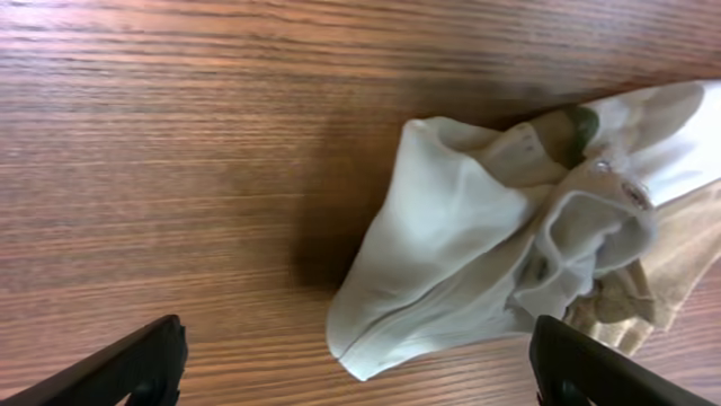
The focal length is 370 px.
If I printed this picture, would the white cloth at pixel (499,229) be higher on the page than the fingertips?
yes
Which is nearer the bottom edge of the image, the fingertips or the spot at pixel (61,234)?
the fingertips
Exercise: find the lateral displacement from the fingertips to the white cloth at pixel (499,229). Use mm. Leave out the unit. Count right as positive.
+51
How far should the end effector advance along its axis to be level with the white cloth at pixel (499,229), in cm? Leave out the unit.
4.5
